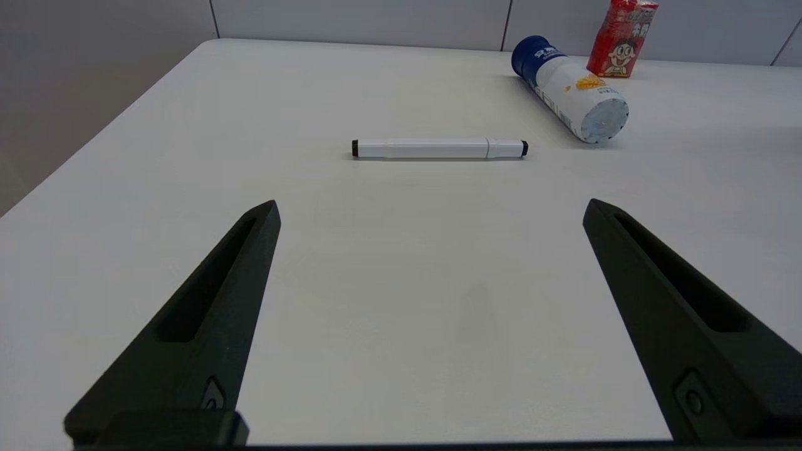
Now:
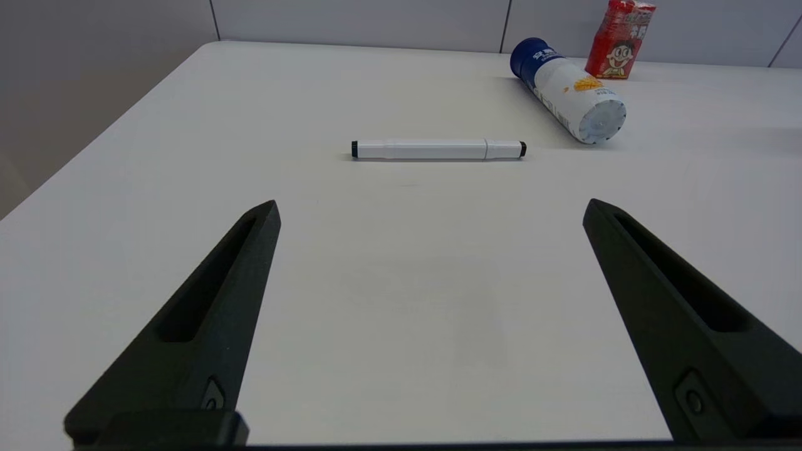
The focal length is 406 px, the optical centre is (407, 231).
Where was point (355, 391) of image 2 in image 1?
[356, 392]
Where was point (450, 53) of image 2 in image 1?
[451, 51]
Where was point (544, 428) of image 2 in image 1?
[545, 430]
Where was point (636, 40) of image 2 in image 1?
[639, 38]
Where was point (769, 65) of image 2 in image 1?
[772, 63]
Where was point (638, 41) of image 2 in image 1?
[640, 39]
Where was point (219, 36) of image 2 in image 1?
[218, 34]
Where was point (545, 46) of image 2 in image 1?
[547, 44]
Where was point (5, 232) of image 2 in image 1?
[4, 231]
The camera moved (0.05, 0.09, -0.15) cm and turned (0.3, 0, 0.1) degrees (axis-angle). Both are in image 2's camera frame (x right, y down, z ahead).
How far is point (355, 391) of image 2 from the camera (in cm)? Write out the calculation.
In image 1: (356, 392)
Lens distortion: small
Without the rotation = (356, 392) rotated by (-0.3, 0, -0.1) degrees = (356, 395)
Shift in y = 395 - 391 = 4 px, too small to triangulate
Estimated depth: about 18.6 cm
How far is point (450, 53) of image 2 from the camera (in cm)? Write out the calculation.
In image 1: (451, 51)
Lens distortion: small
Without the rotation = (451, 51) rotated by (-0.3, 0, -0.1) degrees = (451, 53)
Shift in x = 451 - 450 = 1 px, too small to triangulate
Estimated depth: about 56.5 cm
